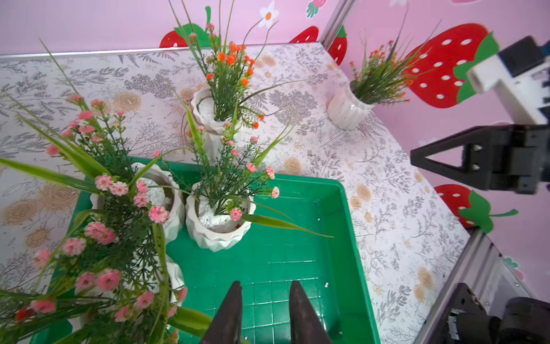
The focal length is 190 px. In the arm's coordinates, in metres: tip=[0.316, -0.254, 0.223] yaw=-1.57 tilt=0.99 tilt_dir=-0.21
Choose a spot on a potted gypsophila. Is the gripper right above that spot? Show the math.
Potted gypsophila: at (107, 237)
Going straight down, the gripper lands at: (222, 288)
Error right in the image ≈ -0.099 m
Error up in the image ≈ 0.030 m
Image right, in the arm's axes = (cos(yaw), sin(yaw)) = (cos(-1.57), sin(-1.57)) = (0.001, -1.000)
Image up, in the arm's axes = (-sin(yaw), cos(yaw)) = (1.000, 0.001)
Move = error right × image right + error up × image up = -0.099 × (0.001, -1.000) + 0.030 × (1.000, 0.001) = (0.030, 0.099) m
Goal = tip + move = (0.316, -0.254) + (0.030, 0.099) = (0.346, -0.155) m
Length of the move = √(0.030² + 0.099²) = 0.103 m
Lined up (within 0.02 m)? 0.103 ≥ 0.02, so no
